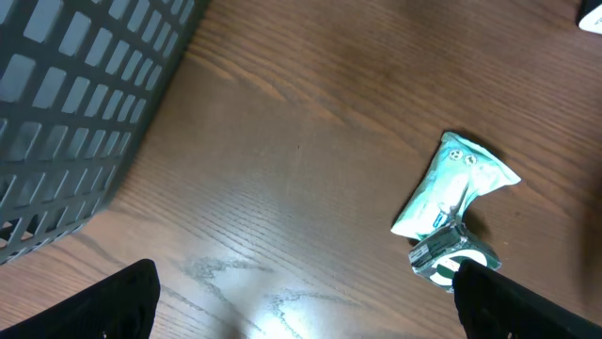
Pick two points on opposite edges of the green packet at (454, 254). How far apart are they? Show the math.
True size ~ 6.9 cm
Opposite edges: (418, 274), (481, 241)
Size in the image = sqrt((481 - 418)**2 + (274 - 241)**2) = 71 px
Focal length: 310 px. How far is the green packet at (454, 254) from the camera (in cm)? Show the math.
Depth = focal length * true size / size in the image = 310 * 6.9 / 71 = 30.1 cm
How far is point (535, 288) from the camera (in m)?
0.34
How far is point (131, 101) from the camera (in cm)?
27.3
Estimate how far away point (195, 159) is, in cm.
34.2
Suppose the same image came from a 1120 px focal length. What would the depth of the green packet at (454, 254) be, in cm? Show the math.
Depth = focal length * true size / size in the image = 1120 * 6.9 / 71 = 108.8 cm
